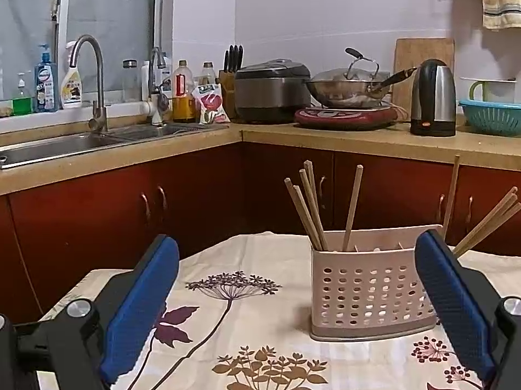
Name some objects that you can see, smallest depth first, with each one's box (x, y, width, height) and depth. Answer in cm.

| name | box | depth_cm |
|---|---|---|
| wooden chopstick | [456, 187, 62, 64] | 33.5 |
| wooden chopstick | [284, 177, 37, 73] | 34.8 |
| wooden chopstick | [299, 168, 30, 83] | 36.3 |
| silver electric kettle | [410, 59, 46, 77] | 93.5 |
| blue dish soap bottle | [34, 44, 25, 68] | 100.5 |
| red induction cooker | [295, 106, 103, 24] | 110.4 |
| rice cooker | [235, 59, 77, 64] | 125.4 |
| wooden cutting board | [392, 38, 62, 74] | 131.8 |

